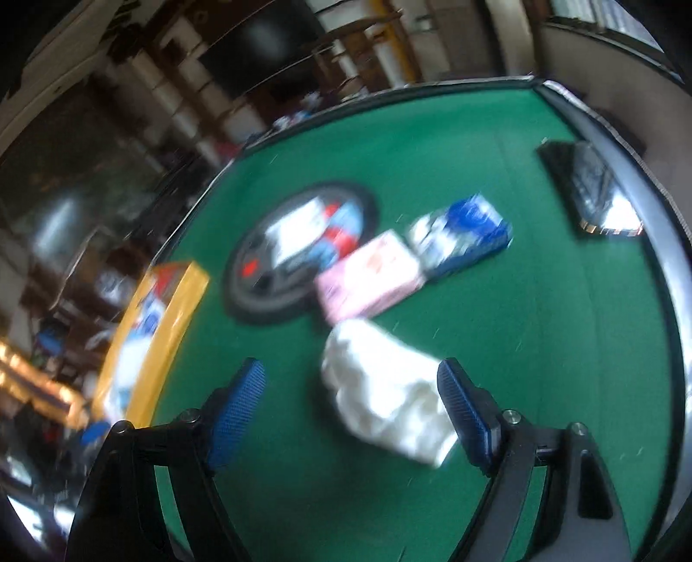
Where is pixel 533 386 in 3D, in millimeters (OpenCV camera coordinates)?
(114, 58, 128)

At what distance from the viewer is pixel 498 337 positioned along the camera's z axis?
0.509 ft

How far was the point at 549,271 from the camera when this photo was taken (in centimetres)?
15.9

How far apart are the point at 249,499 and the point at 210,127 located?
3.355 metres

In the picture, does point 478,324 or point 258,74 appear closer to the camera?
point 478,324

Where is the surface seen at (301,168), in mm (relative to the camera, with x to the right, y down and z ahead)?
(-82, -219, 428)

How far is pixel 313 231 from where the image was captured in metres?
0.291

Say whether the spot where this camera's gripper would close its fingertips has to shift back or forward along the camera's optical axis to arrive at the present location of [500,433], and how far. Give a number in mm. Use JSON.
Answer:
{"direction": "back", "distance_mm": 68}

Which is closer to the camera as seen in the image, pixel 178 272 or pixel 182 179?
pixel 178 272

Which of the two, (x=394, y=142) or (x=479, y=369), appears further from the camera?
(x=394, y=142)

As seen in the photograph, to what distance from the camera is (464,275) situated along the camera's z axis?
191 mm

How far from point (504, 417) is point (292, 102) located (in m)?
2.798

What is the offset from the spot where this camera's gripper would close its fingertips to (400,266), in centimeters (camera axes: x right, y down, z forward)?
(3.7, -5.5, 6.0)

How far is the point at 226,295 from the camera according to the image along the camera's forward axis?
313mm

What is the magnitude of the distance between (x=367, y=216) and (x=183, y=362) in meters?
0.284

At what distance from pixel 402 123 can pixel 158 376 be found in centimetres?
53.2

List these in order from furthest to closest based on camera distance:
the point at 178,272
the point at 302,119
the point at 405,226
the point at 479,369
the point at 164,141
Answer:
1. the point at 164,141
2. the point at 302,119
3. the point at 178,272
4. the point at 405,226
5. the point at 479,369

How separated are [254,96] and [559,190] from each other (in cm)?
285.0

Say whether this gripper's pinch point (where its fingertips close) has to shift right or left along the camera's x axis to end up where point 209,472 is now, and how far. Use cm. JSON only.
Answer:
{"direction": "left", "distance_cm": 3.8}

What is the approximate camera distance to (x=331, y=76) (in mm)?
1773

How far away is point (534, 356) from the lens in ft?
0.448

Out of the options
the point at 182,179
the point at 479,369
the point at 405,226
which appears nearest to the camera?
the point at 479,369

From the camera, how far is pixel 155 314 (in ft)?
1.125

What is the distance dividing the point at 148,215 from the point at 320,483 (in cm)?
194.7

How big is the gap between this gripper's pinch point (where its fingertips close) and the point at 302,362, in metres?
0.093

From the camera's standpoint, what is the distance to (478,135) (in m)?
0.283

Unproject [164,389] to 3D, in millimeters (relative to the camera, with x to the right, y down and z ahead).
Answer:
(-239, 126, 271)
